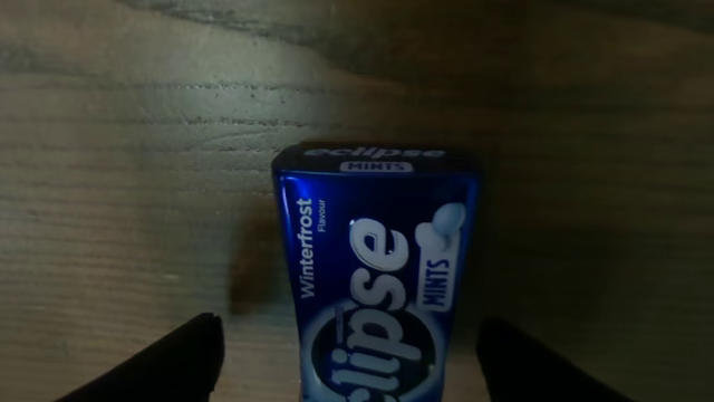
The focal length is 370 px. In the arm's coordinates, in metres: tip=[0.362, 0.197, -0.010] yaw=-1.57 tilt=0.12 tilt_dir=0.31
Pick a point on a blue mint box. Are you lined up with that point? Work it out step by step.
Blue mint box: at (378, 292)
Spot straight below the gripper: (356, 316)
Gap right in the picture ≈ 0.005 m
Gap up in the picture ≈ 0.021 m
Picture right, in the arm's axes = (cos(yaw), sin(yaw)) = (cos(-1.57), sin(-1.57)) = (0.001, -1.000)
Picture up, in the arm's axes = (-sin(yaw), cos(yaw)) = (1.000, 0.001)
Move = gap right * picture right + gap up * picture up = 0.005 * (0.001, -1.000) + 0.021 * (1.000, 0.001) = (0.021, -0.005) m
New position = tip + move = (0.362, 0.197) + (0.021, -0.005) = (0.383, 0.192) m
Length of the move = sqrt(0.021^2 + (-0.005)^2) = 0.022 m
Lined up (within 0.02 m)? 0.022 >= 0.02, so no
